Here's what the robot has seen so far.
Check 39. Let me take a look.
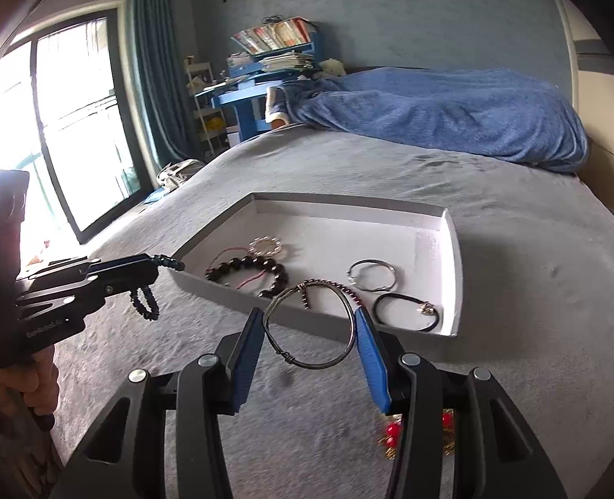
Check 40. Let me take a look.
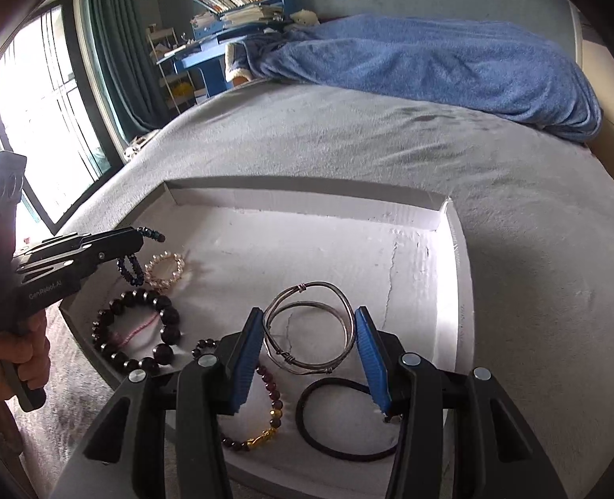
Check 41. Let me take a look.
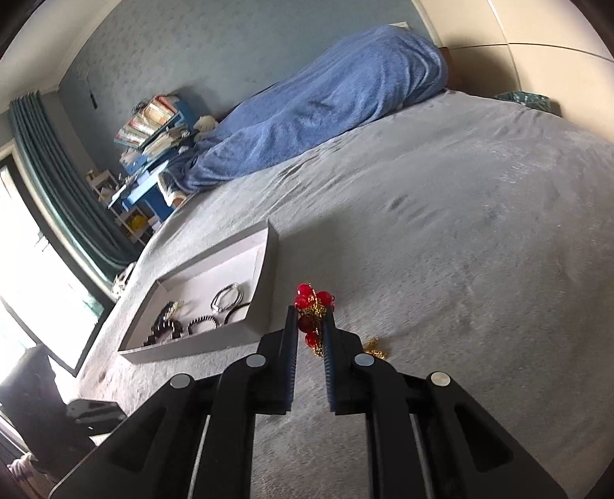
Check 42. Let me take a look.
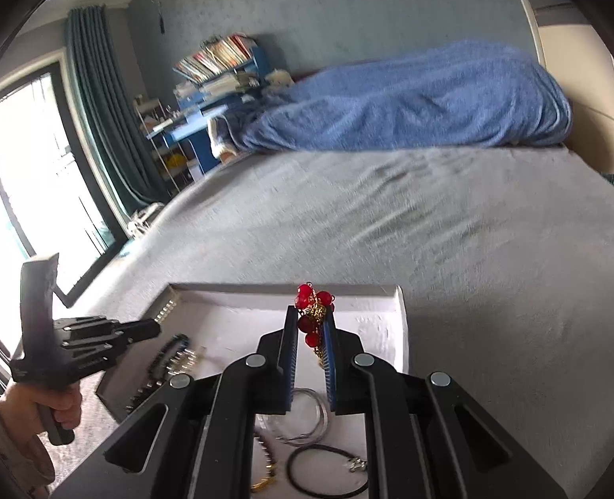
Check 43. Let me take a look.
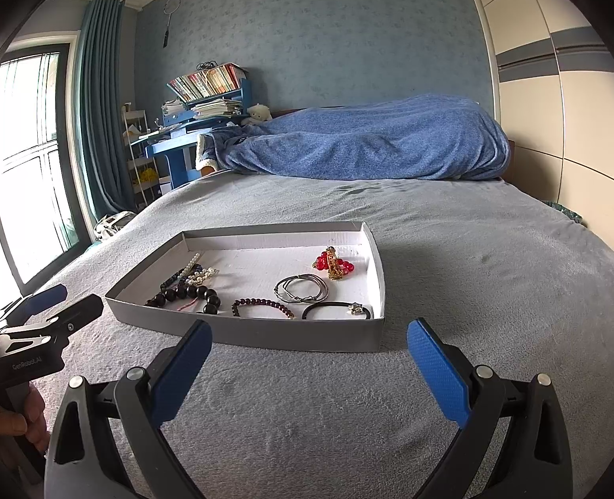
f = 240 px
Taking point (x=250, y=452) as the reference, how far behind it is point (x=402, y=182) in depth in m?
0.668

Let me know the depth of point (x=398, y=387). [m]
0.143

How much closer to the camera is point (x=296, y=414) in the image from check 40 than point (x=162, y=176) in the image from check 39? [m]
1.419

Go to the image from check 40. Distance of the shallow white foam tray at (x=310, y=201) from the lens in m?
0.198

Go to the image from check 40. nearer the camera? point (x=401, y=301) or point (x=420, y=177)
point (x=401, y=301)

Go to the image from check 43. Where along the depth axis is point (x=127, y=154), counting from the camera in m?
1.601

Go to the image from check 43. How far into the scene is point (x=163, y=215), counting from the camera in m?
0.589

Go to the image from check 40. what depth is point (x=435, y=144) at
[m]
0.298

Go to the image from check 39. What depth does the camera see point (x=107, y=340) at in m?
0.199

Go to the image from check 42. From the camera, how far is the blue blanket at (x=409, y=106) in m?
0.626

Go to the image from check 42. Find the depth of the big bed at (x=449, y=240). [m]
0.273

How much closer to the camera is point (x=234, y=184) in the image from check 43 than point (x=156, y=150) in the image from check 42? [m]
0.819

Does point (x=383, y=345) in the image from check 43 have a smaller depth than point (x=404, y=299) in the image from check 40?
No

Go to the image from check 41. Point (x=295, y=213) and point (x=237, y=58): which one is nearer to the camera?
point (x=295, y=213)

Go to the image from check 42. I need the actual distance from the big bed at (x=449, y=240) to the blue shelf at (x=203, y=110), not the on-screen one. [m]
1.496

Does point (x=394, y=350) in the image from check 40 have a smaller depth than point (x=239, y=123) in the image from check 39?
Yes

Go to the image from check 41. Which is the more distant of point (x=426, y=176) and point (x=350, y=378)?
point (x=426, y=176)

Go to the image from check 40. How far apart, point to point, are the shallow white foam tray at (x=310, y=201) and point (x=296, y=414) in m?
0.155

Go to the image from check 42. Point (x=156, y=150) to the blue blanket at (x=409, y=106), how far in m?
1.998

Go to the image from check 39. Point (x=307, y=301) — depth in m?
0.225

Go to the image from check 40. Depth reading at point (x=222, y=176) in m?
0.213

